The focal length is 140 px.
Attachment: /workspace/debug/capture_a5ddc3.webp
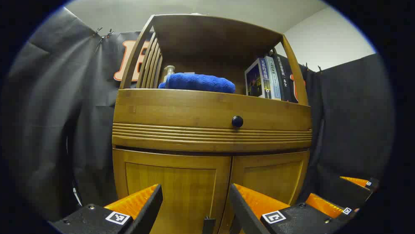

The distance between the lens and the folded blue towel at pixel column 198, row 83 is 31.2cm.
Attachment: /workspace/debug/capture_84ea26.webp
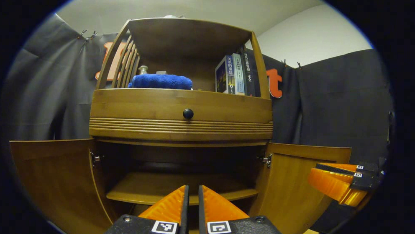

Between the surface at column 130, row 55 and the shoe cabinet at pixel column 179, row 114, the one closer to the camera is the shoe cabinet at pixel column 179, row 114.
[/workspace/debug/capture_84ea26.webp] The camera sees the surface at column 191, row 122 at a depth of 32.3cm.
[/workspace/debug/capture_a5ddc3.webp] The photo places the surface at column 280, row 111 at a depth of 29.8cm.
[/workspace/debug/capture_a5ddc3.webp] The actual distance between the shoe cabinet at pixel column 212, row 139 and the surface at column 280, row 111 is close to 18.5cm.
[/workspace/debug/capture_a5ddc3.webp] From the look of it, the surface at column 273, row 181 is 28.7cm from the camera.
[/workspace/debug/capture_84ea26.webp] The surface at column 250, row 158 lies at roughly 47.5cm from the camera.
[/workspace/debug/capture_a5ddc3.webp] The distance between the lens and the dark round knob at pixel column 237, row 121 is 27.0cm.
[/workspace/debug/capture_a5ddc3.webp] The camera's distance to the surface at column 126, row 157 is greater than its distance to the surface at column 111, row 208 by 18.0cm.
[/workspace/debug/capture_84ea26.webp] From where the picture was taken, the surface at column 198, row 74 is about 70.8cm away.
